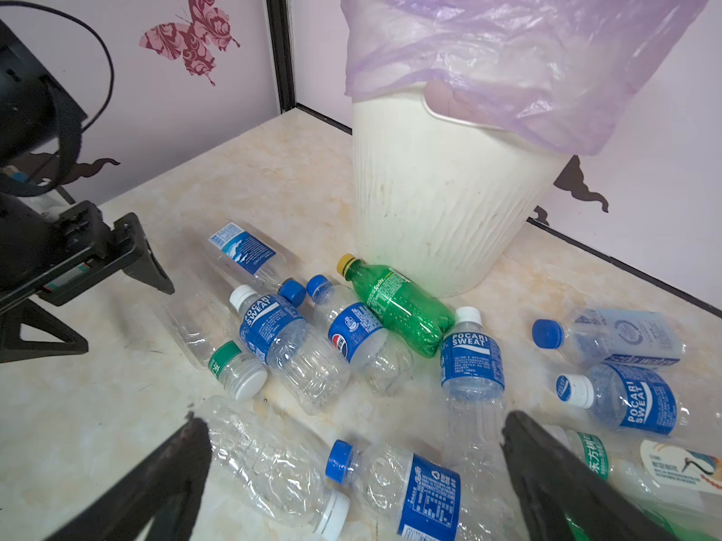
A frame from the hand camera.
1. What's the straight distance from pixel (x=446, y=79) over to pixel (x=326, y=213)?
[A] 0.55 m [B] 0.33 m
B
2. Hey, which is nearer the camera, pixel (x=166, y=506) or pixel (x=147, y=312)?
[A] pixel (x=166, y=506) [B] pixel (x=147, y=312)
A
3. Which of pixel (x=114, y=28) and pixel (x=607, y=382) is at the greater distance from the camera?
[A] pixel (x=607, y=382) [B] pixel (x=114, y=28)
B
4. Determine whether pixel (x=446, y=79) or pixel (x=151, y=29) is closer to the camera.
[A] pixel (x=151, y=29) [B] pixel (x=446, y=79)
B
